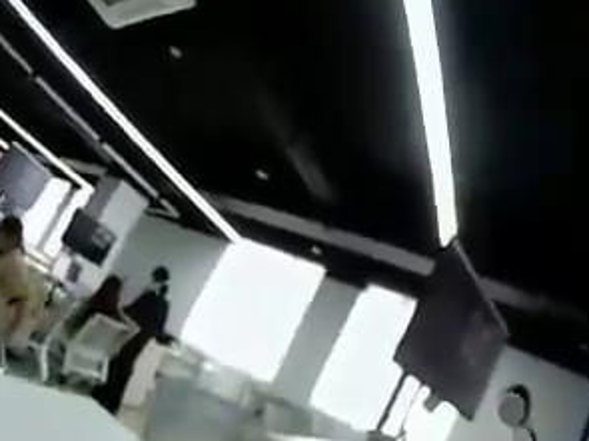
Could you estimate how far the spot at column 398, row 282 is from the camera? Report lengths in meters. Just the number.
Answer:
5.00
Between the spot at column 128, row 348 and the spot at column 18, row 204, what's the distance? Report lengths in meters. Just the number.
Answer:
1.56
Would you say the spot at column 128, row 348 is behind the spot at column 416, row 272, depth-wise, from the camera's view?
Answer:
no
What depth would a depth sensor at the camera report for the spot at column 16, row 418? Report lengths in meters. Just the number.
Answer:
0.71
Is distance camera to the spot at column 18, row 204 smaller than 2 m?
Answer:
no
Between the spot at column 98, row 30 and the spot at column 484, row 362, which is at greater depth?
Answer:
spot at column 98, row 30
